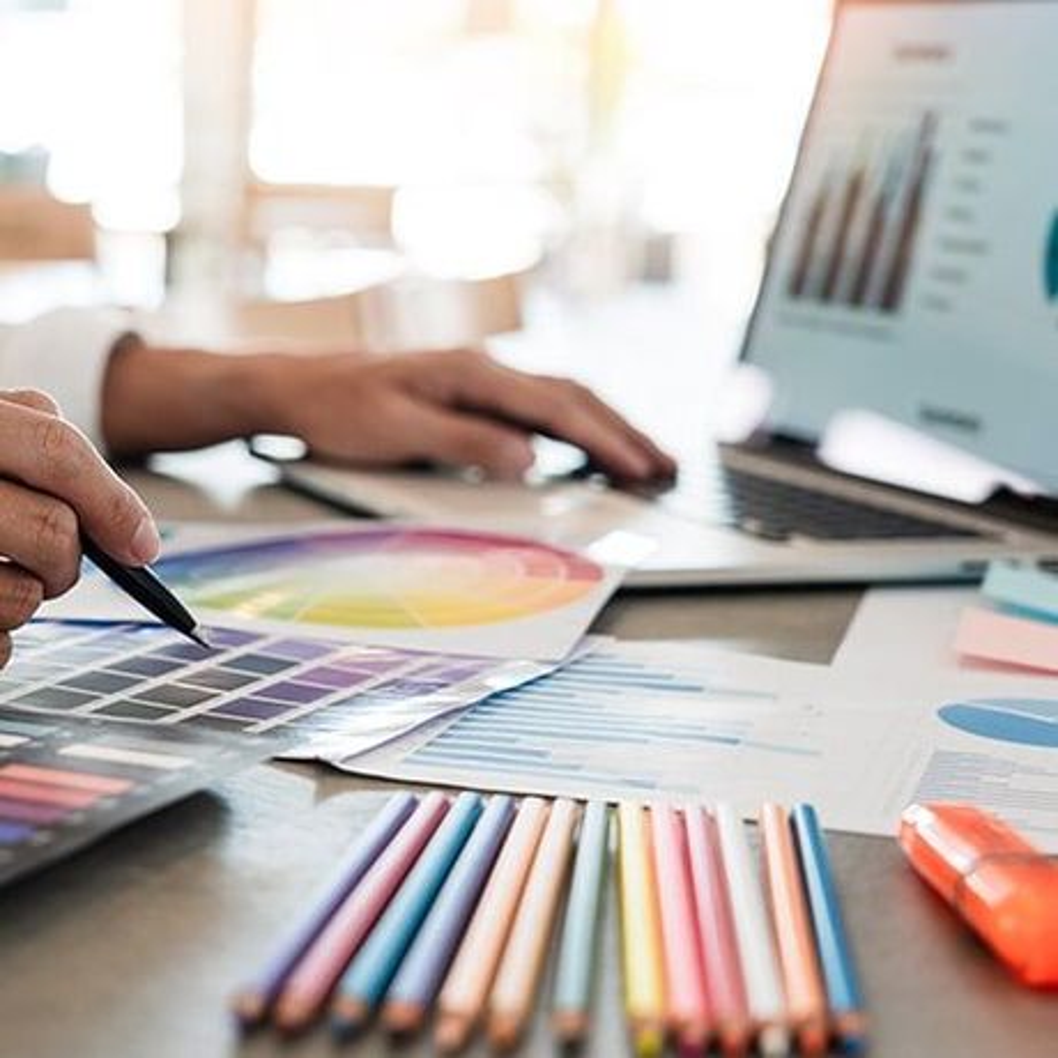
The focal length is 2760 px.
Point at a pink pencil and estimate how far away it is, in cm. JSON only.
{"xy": [355, 918], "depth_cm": 90.2}
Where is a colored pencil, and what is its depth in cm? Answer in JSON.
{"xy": [532, 930], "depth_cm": 91.0}
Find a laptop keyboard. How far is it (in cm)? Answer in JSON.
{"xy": [792, 509], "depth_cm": 182.0}
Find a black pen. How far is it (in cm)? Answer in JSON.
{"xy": [148, 592], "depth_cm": 124.9}
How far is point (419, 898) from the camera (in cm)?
92.0
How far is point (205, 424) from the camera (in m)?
1.998
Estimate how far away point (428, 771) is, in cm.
111.9
